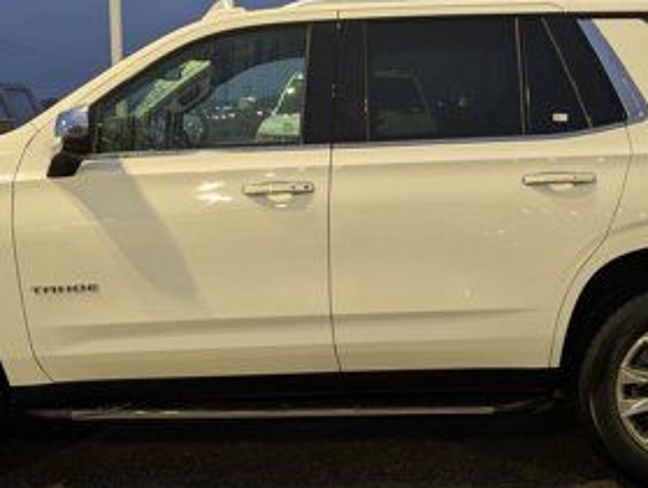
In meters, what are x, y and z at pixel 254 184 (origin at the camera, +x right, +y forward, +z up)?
(-0.27, 4.39, 0.23)

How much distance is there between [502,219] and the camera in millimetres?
4333

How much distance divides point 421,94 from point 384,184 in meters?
0.44

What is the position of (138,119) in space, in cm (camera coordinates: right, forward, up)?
(-76, 457, 51)

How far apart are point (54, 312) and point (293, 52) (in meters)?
1.43

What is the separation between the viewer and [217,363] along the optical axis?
14.7 ft

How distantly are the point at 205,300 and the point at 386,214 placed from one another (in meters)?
0.79

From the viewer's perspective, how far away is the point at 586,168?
4.34m

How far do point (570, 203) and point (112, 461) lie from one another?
2373mm

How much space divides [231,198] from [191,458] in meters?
1.36

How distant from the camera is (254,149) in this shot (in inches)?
176

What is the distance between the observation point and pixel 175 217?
14.5ft

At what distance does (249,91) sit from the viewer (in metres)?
4.57

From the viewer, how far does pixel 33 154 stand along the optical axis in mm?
4519

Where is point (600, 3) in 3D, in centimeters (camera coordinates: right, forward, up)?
(116, 458, 101)

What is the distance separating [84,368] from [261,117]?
1.23 metres

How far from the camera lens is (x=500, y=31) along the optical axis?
179 inches

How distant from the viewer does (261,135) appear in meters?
4.52
